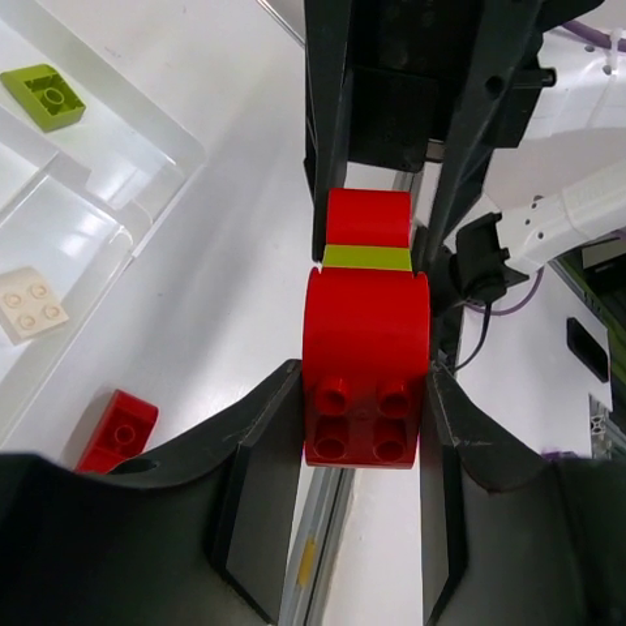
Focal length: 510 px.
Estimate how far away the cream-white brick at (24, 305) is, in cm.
35.0
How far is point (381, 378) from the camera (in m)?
0.132
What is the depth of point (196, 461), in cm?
7.7
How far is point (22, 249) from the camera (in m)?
0.356
